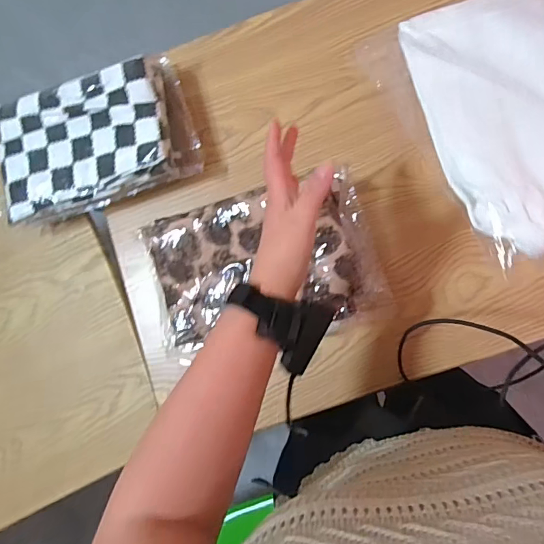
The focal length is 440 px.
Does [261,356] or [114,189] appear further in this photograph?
[114,189]

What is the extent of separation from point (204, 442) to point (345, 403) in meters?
0.333

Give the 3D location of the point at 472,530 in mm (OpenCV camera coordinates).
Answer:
(97, 122, 216)

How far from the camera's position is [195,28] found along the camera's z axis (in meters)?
1.752

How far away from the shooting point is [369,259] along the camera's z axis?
55.5cm

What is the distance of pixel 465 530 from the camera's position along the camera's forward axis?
0.713ft

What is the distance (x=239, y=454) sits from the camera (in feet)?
1.191

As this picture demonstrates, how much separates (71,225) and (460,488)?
671 mm

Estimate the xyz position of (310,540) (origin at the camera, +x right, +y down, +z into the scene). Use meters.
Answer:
(0.021, 0.133, 0.234)

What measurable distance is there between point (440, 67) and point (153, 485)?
37.2 cm

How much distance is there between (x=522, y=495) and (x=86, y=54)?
78.42 inches

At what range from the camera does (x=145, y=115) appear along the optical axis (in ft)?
1.994

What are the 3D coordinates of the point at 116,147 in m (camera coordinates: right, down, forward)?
(-0.208, -0.172, 0.611)

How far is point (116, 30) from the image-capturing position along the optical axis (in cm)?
172.6

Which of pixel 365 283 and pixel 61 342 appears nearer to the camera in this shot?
pixel 365 283

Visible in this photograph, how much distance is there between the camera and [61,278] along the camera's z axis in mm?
731

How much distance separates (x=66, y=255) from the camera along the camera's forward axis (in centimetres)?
73.1

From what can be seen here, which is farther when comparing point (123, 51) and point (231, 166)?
point (123, 51)

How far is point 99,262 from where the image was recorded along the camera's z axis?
2.376 feet

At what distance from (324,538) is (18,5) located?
2096mm

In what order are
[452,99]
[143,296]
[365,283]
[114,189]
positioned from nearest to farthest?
[452,99], [365,283], [114,189], [143,296]

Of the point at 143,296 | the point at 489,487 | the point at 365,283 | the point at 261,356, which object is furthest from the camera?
the point at 143,296

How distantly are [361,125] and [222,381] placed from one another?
0.446 meters
